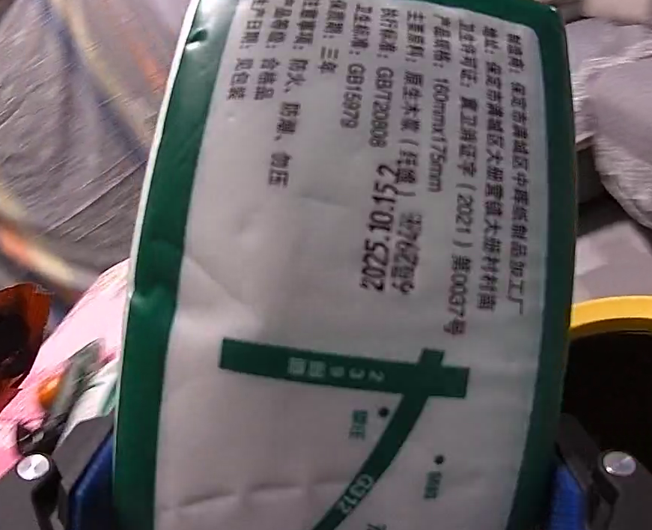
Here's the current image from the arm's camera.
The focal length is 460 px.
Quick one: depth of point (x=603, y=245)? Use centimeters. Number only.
108.7
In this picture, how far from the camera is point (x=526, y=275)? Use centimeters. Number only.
8.5
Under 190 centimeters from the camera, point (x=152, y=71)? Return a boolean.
True
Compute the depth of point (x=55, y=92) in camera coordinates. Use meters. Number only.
1.444
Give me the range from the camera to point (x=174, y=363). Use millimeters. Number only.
82
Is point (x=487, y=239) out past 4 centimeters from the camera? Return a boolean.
True
